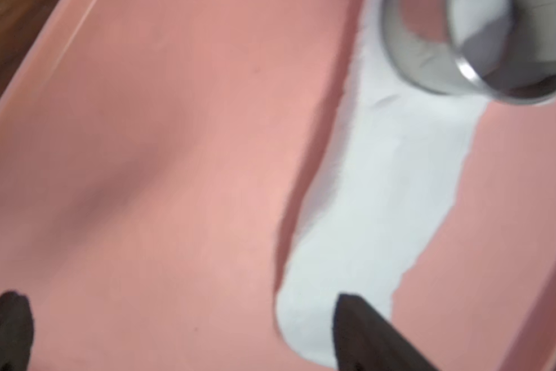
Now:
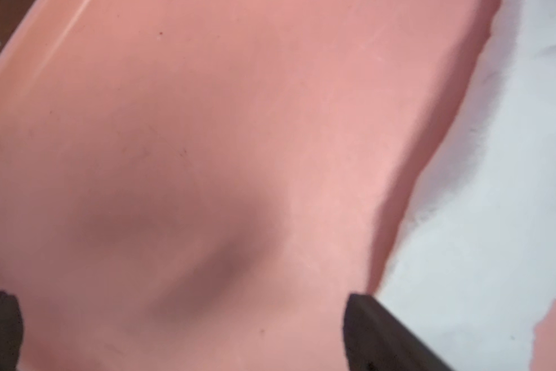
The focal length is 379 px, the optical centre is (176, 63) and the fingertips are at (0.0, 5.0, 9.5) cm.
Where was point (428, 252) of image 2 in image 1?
[311, 254]
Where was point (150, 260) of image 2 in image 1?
[105, 286]
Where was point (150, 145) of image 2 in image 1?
[97, 200]
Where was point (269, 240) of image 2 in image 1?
[195, 261]
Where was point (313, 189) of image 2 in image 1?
[225, 219]
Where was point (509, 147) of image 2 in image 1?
[358, 173]
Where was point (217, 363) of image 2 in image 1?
[164, 359]
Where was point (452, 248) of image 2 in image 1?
[327, 248]
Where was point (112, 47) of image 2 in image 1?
[62, 126]
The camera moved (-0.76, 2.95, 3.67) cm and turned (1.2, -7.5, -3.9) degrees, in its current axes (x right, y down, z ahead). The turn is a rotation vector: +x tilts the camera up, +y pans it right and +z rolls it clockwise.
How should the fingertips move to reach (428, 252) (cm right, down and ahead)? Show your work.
Same point in image 1: (311, 254)
Lens distortion: small
With the camera's turn undone = (311, 254) rotated by (-1.2, 7.5, 3.9) degrees = (357, 286)
Shift in x = 357 - 428 = -71 px
Pixels from centre = 357 - 176 = 181 px
Depth = (focal length · move right - pixels from centre · move ahead) / shift = (379 · (-0.76) - 181 · 3.67) / (-71) = (-288.04 - 664.27) / (-71) = -952.31 / (-71) = 13.4 cm
Right of the camera ≈ 8.9 cm
Down from the camera ≈ 6.2 cm
From the fingertips = (right, down, depth) - fingertips = (8.9, 6.2, 13.4) - (0.0, 5.0, 9.5) = (8.9, 1.2, 3.9) cm
Between the fingers? no
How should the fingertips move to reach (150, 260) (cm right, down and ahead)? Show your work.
Same point in image 1: (105, 286)
Lens distortion: small, but non-square pixels can throw off triangulation
Depth by eye ≈ 12.5 cm
Right of the camera ≈ -0.9 cm
Down from the camera ≈ 6.1 cm
From the fingertips = (right, down, depth) - fingertips = (-0.9, 6.1, 12.5) - (0.0, 5.0, 9.5) = (-0.9, 1.1, 3.0) cm
Between the fingers? no
